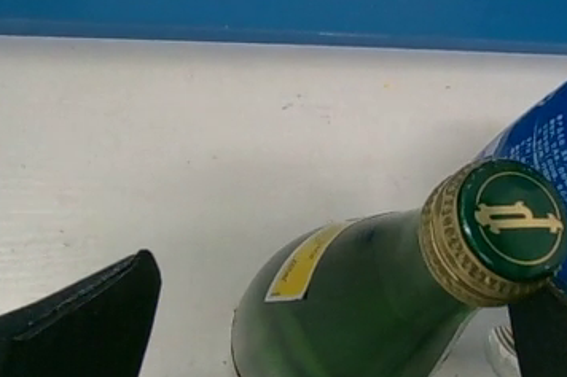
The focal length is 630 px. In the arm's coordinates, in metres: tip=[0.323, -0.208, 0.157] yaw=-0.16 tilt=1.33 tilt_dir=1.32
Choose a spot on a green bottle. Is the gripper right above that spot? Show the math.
Green bottle: at (352, 314)
Where the gripper would land: (310, 293)
Gap right in the image ≈ 0.008 m
Gap up in the image ≈ -0.007 m
Image right, in the arm's axes = (cos(yaw), sin(yaw)) = (cos(-0.16), sin(-0.16)) = (0.987, -0.159)
Image up, in the arm's axes = (-sin(yaw), cos(yaw)) = (0.159, 0.987)
Move = gap right · image right + gap up · image up = 0.008 · (0.987, -0.159) + (-0.007) · (0.159, 0.987) = (0.007, -0.008) m
New position = tip + move = (0.323, -0.208) + (0.007, -0.008) = (0.330, -0.216) m
Length of the move = √(0.007² + (-0.008)²) = 0.011 m
Lined up (within 0.02 m)? 0.011 < 0.02, so yes
